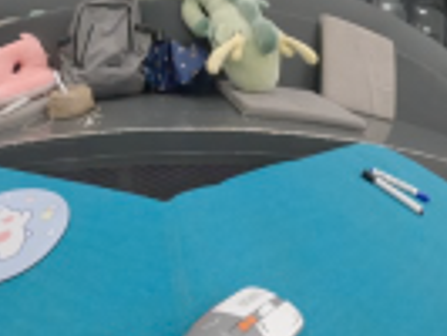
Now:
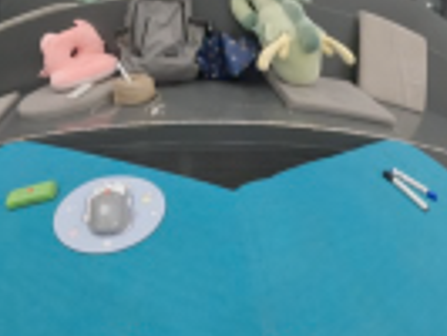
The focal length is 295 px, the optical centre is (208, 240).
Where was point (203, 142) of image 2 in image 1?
[141, 154]
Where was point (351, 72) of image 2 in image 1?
[314, 77]
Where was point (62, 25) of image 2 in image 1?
[7, 38]
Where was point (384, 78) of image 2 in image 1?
[350, 86]
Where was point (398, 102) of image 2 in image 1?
[365, 110]
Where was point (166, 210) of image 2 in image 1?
[68, 225]
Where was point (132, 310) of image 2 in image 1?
out of view
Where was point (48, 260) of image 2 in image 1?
out of view
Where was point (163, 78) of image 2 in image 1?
[104, 91]
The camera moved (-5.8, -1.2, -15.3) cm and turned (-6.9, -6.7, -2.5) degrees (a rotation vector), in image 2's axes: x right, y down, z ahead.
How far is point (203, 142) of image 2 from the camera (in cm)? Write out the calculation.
Match in image 1: (141, 154)
Lens distortion: too large to triangulate
Depth ≈ 81.2 cm
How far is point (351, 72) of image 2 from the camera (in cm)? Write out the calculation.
Match in image 1: (314, 77)
Lens distortion: too large to triangulate
Depth ≈ 115.8 cm
